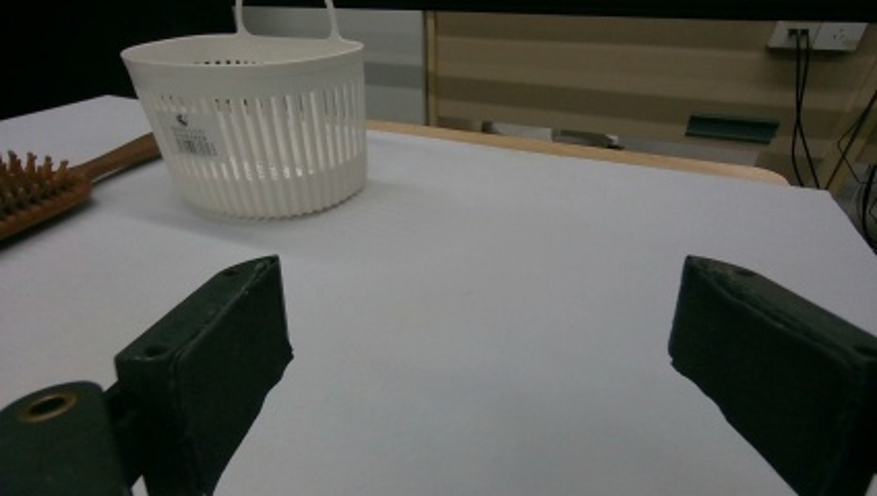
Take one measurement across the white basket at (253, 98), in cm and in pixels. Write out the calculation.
True span ≈ 14.1 cm
Opposite edges: (161, 154), (362, 70)
Span in pixels = √((362 - 161)² + (154 - 70)²) = 218 px
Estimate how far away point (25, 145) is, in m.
0.434
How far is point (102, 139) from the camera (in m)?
0.450
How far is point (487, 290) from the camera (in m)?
0.237
